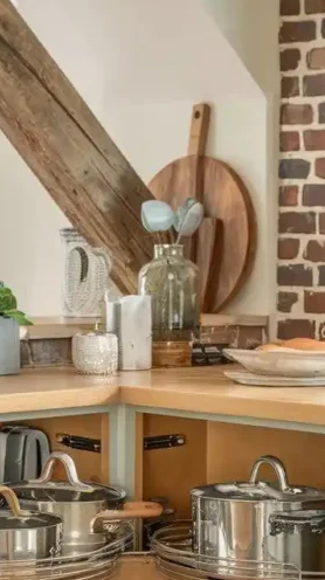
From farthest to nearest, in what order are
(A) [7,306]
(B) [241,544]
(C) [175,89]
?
(C) [175,89], (A) [7,306], (B) [241,544]

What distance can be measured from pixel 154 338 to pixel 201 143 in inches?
23.9

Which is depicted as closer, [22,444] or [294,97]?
[22,444]

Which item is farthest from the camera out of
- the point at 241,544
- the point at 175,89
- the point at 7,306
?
the point at 175,89

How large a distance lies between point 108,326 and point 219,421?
52 centimetres

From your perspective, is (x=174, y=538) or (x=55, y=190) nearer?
(x=174, y=538)

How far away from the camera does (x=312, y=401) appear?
9.11 feet

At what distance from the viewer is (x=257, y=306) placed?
3888 millimetres

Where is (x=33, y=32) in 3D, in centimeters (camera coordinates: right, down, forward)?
(-36, -72, 401)

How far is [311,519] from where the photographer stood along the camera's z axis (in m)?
2.79

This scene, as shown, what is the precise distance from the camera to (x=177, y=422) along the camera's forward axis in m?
3.37

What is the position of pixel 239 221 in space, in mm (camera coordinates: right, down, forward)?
(205, -183, 3861)

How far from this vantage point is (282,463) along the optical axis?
10.2 feet

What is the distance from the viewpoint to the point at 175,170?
401cm

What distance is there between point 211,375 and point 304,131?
0.77 m

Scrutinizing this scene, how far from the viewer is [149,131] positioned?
13.5ft

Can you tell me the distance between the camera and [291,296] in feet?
12.6

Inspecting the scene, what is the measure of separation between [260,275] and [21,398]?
3.79 feet

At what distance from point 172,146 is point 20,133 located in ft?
1.53

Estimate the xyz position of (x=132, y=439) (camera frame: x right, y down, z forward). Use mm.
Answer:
(-67, 336, 3197)

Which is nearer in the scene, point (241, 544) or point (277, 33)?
point (241, 544)

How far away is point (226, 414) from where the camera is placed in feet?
9.53

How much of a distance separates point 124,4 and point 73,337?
3.14ft
